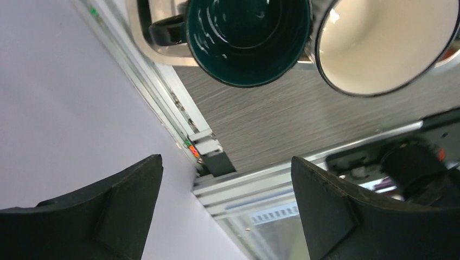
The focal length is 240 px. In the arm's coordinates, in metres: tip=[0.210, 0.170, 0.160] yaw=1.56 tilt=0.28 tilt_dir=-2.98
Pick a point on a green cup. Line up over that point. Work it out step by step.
Green cup: at (250, 38)
Where the gripper would land: (234, 74)
Gap right in the picture ≈ 0.017 m
Gap up in the picture ≈ 0.043 m
Picture right, in the arm's axes = (cos(yaw), sin(yaw)) = (cos(1.56), sin(1.56)) = (0.011, 1.000)
Picture up, in the arm's axes = (-sin(yaw), cos(yaw)) = (-1.000, 0.011)
Move = gap right × picture right + gap up × picture up = 0.017 × (0.011, 1.000) + 0.043 × (-1.000, 0.011) = (-0.043, 0.017) m
New position = tip + move = (0.210, 0.170) + (-0.043, 0.017) = (0.167, 0.187) m
Length of the move = √((-0.043)² + 0.017²) = 0.046 m
Lined up to begin with (within 0.02 m)? 0.046 ≥ 0.02, so no
